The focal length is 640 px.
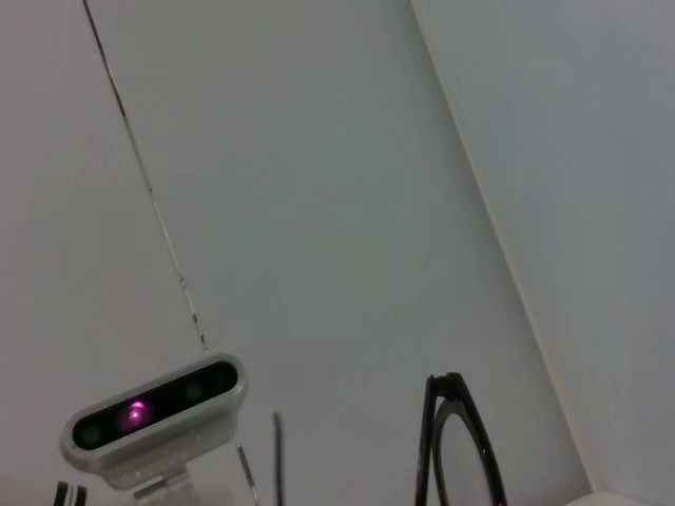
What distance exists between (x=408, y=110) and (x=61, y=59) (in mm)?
368

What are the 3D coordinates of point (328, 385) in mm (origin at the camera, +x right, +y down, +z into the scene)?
(-18, 145, 711)

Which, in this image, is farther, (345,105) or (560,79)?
(345,105)

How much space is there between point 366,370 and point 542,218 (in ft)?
0.854

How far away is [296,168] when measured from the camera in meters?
0.699

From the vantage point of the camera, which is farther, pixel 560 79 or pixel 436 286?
pixel 436 286

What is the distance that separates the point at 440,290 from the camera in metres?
0.753

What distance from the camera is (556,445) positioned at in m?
0.775

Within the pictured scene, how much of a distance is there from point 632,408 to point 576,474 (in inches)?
5.24

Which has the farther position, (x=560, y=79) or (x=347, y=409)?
(x=347, y=409)

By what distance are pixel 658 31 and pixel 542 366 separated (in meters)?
0.427

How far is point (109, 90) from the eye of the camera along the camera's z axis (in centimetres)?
65.8

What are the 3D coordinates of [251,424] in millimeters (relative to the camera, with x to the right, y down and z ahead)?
(-100, 182, 687)

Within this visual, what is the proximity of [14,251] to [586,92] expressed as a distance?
21.93 inches

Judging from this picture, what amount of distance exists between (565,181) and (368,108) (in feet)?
0.744

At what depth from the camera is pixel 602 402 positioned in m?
0.742

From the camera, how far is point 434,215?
0.753 meters

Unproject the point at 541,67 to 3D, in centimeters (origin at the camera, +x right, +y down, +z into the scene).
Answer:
(18.4, -17.5, 60.3)

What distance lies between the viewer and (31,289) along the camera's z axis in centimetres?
63.0

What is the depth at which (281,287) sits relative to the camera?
0.702 meters

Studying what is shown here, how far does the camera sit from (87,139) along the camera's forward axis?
65.1cm
